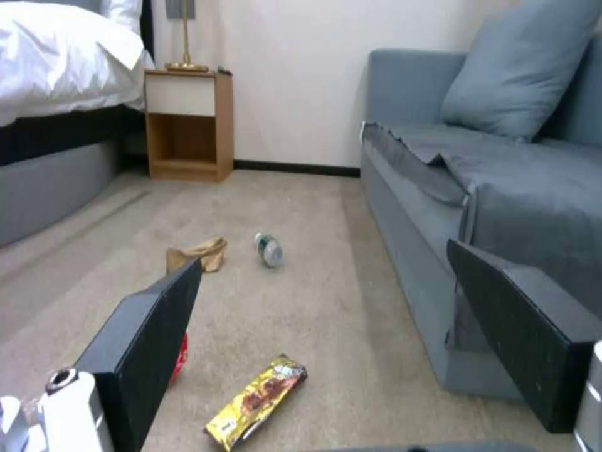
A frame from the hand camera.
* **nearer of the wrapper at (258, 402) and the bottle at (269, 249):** the wrapper
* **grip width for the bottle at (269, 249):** 7.3 cm
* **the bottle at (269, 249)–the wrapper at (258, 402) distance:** 42.7 cm
